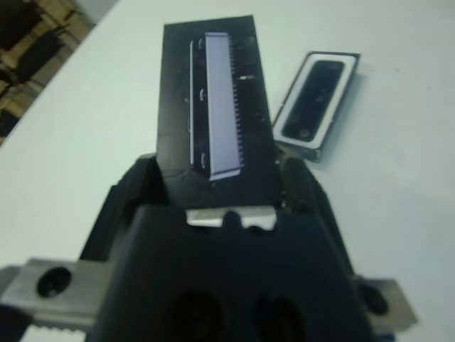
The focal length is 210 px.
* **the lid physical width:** 5cm.
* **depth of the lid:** 10cm.
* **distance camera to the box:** 19cm.
